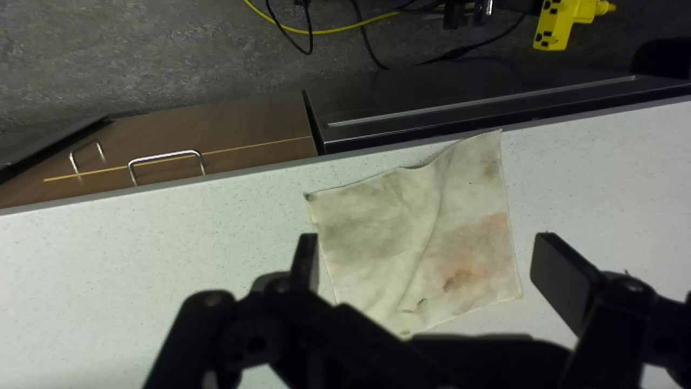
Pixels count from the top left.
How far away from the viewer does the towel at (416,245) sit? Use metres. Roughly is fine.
0.58 m

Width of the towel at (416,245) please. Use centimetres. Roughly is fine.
28 cm

